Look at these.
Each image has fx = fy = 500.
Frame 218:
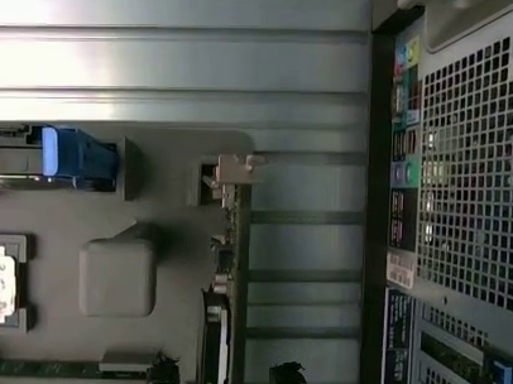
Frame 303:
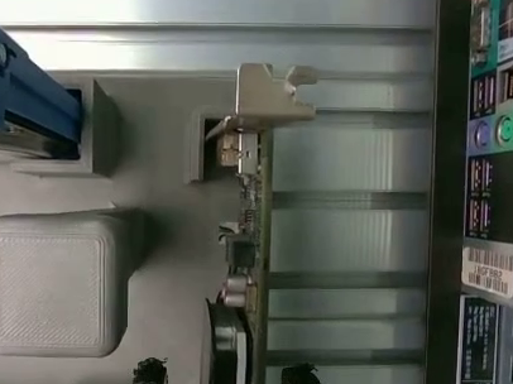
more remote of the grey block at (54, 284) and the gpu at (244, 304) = The gpu.
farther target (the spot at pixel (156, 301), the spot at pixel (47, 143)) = The spot at pixel (156, 301).
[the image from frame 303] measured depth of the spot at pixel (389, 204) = 25.1 cm.
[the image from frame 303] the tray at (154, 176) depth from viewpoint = 23.4 cm.
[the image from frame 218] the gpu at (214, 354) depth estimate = 25.1 cm.
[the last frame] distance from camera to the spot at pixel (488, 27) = 22.6 cm.
